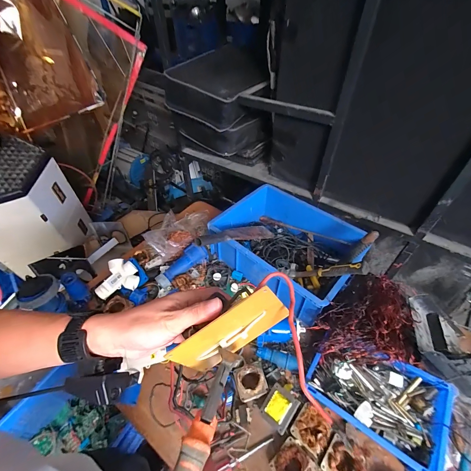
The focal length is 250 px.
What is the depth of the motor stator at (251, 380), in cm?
69.1
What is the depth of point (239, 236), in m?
0.885
